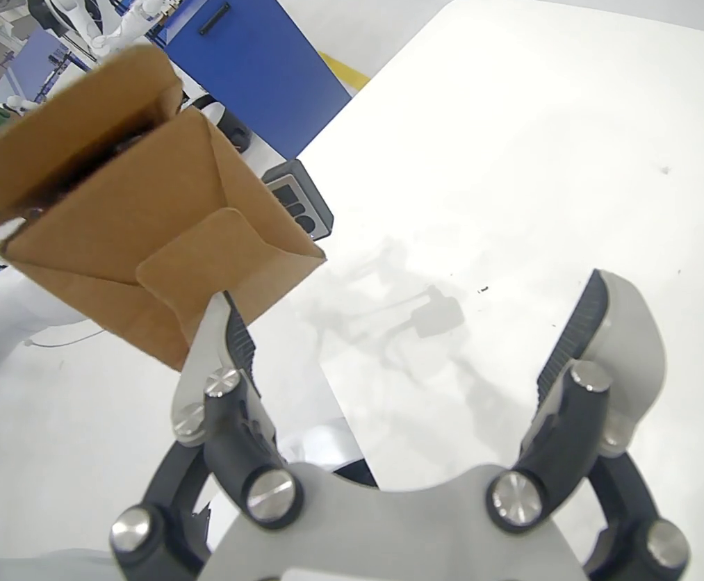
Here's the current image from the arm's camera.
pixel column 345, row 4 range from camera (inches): 100.7
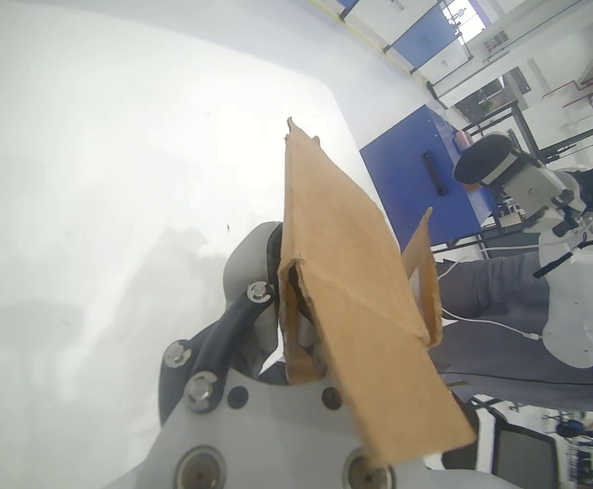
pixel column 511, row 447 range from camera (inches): 41.3
